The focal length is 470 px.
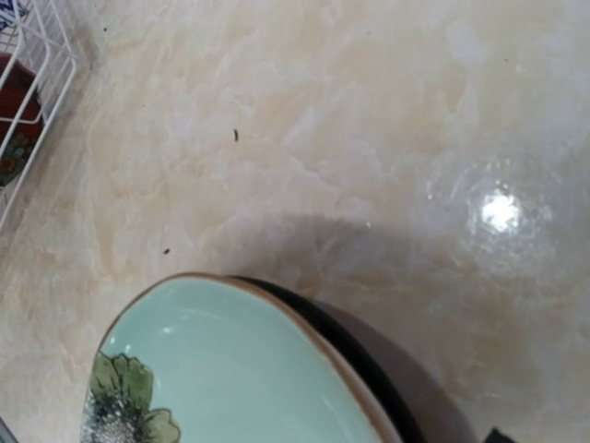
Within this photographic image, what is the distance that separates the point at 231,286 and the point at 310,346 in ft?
0.13

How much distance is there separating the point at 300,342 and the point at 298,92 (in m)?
0.14

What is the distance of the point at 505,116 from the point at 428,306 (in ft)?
0.26

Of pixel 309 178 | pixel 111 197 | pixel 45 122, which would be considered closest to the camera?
pixel 309 178

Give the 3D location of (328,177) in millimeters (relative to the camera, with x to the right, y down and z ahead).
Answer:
(17, -20, 214)

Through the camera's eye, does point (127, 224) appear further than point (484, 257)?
Yes

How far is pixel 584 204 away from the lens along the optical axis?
14.4 cm

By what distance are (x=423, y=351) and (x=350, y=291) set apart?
0.04 m

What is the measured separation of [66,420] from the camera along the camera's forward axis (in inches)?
13.20

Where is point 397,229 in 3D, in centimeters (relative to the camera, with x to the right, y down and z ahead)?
(4.3, 0.3, 18.8)

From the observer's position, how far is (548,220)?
15.1 cm

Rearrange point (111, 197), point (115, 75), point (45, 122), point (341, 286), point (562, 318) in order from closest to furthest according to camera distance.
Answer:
point (562, 318)
point (341, 286)
point (111, 197)
point (115, 75)
point (45, 122)

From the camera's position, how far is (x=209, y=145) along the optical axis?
27.3 cm

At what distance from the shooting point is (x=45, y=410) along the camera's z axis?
14.22 inches

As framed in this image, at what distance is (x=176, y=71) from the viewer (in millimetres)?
311

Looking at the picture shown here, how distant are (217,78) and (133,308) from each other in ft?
0.49

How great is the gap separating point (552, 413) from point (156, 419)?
17.0 cm

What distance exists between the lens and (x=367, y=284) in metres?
0.19

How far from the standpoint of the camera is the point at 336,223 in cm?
20.8

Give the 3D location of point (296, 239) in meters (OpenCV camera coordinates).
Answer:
(0.003, 0.008, 0.220)

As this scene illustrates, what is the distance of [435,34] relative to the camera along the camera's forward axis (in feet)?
0.62

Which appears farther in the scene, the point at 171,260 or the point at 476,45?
the point at 171,260

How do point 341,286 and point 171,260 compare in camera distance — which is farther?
point 171,260
